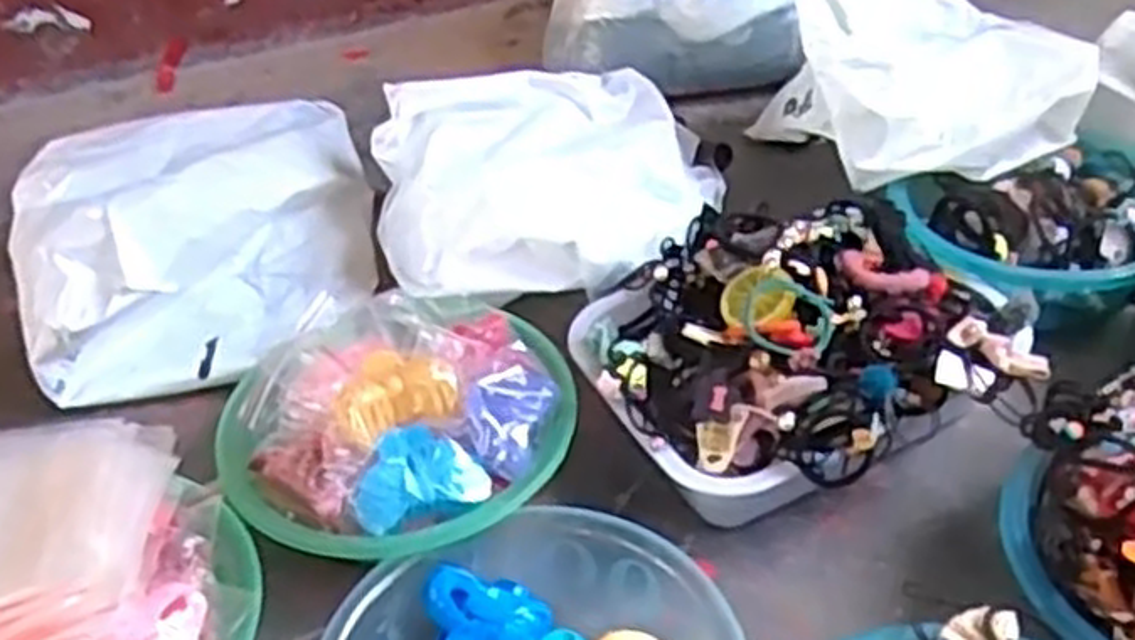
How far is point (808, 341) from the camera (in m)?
0.76
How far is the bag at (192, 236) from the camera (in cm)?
99.0
